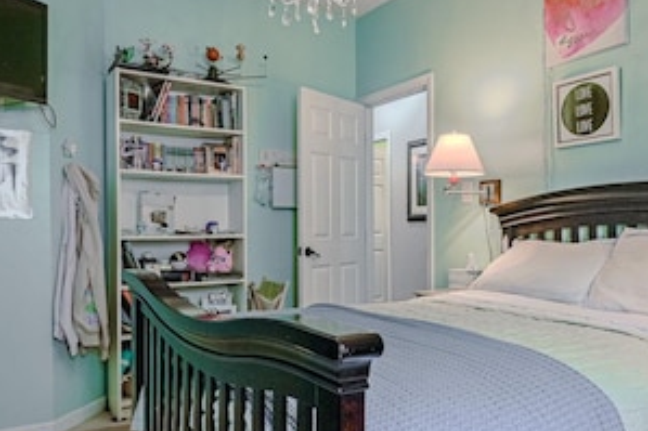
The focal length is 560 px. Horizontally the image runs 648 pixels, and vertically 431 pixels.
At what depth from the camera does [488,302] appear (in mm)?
2398

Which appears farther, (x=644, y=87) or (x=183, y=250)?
(x=183, y=250)

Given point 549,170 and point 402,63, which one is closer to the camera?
point 549,170

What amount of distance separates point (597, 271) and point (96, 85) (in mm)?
3077

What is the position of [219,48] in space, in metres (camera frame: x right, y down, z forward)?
(-0.75, -1.20, 4.13)

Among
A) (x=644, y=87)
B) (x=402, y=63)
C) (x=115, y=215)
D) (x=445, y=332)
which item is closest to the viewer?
(x=445, y=332)

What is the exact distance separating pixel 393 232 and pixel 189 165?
8.31ft

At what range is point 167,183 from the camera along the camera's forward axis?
3.89 meters

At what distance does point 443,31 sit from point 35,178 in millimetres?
2697

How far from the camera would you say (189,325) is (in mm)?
1393

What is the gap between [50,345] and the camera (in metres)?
3.16

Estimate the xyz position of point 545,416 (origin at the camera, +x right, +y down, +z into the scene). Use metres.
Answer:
(0.45, 0.41, 1.14)

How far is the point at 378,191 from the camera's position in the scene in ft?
19.2

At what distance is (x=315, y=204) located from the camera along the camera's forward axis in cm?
419

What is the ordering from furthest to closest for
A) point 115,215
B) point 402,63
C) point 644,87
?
point 402,63 > point 115,215 > point 644,87

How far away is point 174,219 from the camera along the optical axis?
3.90 meters

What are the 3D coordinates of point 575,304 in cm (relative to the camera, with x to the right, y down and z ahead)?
(103, 37, 230)

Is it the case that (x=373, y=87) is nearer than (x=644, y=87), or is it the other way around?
(x=644, y=87)

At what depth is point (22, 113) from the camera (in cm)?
312

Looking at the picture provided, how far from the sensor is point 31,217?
10.3ft

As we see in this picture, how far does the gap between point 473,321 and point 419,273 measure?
3.57m

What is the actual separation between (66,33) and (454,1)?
2.42 meters

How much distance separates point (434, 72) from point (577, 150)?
1.28 meters
